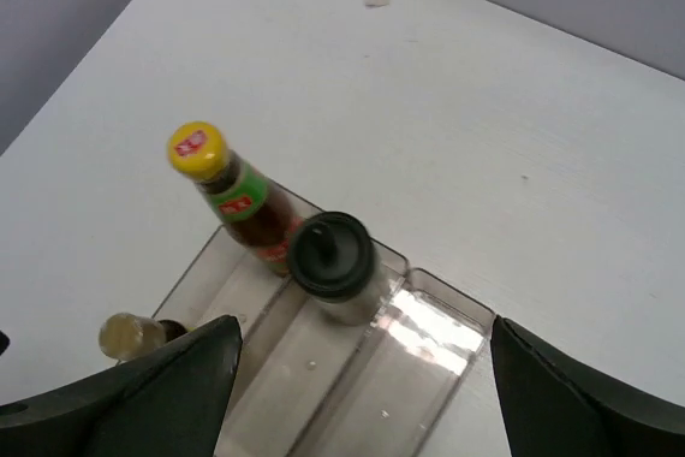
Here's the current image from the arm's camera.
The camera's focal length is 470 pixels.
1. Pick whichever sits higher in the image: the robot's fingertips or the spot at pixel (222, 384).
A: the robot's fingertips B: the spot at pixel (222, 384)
A
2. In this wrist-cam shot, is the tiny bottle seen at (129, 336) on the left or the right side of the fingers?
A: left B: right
A
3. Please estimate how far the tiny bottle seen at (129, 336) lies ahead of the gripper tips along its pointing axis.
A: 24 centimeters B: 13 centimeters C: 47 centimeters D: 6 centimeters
D
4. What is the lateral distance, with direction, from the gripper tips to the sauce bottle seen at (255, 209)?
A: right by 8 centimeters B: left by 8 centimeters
B
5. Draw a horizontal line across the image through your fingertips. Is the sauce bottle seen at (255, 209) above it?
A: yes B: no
A
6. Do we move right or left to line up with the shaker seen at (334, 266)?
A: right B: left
B
